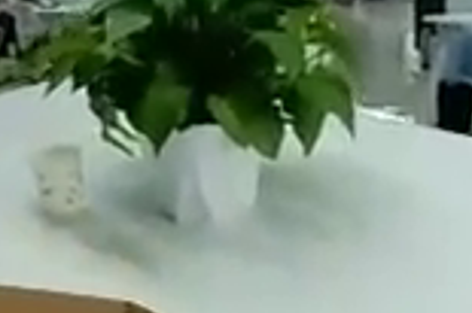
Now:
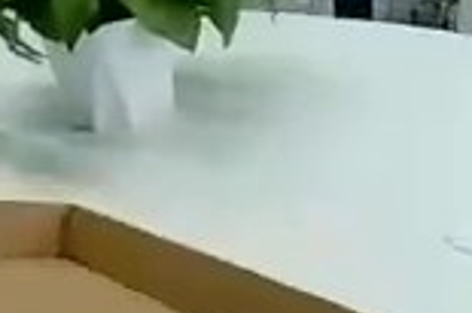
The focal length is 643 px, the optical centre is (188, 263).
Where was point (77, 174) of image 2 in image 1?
[150, 263]
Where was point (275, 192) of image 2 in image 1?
[329, 307]
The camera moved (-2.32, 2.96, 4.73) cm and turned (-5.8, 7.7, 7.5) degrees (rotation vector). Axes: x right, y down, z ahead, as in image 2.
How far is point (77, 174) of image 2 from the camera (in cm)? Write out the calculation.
Same point in image 1: (150, 263)
Lens distortion: small
Without the rotation = (150, 263) rotated by (5.8, -7.7, -7.5) degrees = (58, 208)
Disparity in y = 208 − 174 = 34 px
Pixels from centre = 208 − 263 = -55 px
Depth = (focal length × move down − pixels from centre × move ahead) / disparity = (643 × 2.96 − (-55) × 4.73) / 34 = (1903.28 − (-260.15)) / 34 = 2163.43 / 34 = 63.6 cm
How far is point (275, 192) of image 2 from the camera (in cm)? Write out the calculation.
Same point in image 1: (329, 307)
Lens distortion: small
Without the rotation = (329, 307) rotated by (5.8, -7.7, -7.5) degrees = (241, 229)
Disparity in y = 229 − 192 = 37 px
Pixels from centre = 229 − 263 = -34 px
Depth = (focal length × move down − pixels from centre × move ahead) / disparity = (643 × 2.96 − (-34) × 4.73) / 37 = (1903.28 − (-160.82)) / 37 = 2064.1 / 37 = 55.8 cm
